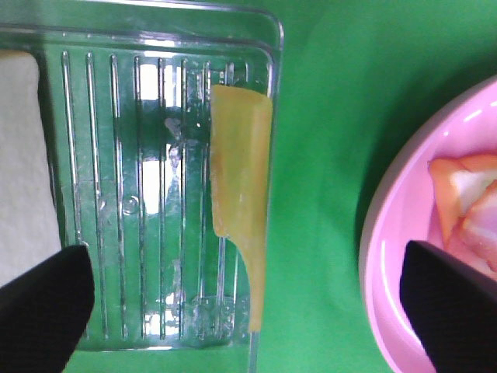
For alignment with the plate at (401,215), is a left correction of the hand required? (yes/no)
No

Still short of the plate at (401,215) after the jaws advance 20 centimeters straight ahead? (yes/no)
No

